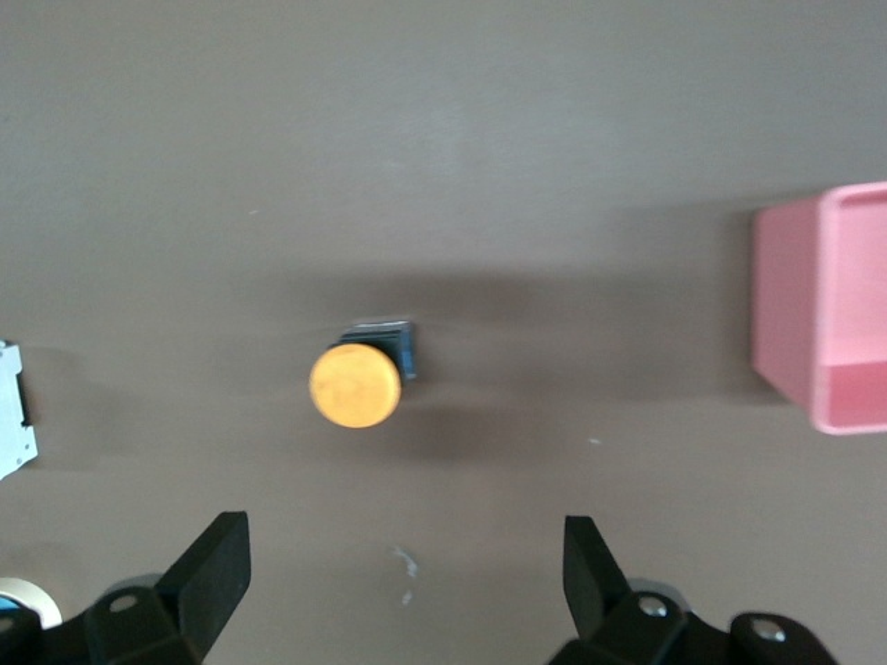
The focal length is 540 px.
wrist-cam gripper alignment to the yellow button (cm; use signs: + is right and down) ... (-3, -3)
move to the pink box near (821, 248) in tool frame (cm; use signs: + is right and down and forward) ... (17, -9, 7)
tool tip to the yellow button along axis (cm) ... 8
